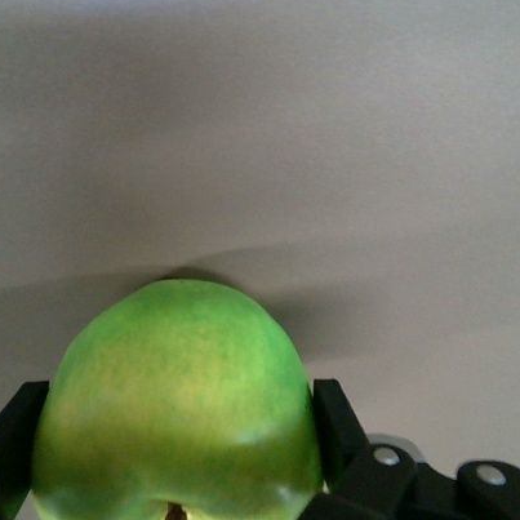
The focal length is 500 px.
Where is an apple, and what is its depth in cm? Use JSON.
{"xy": [178, 407], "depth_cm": 11.5}
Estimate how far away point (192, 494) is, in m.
0.112
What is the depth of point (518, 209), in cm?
16.0
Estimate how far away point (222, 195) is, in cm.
15.2
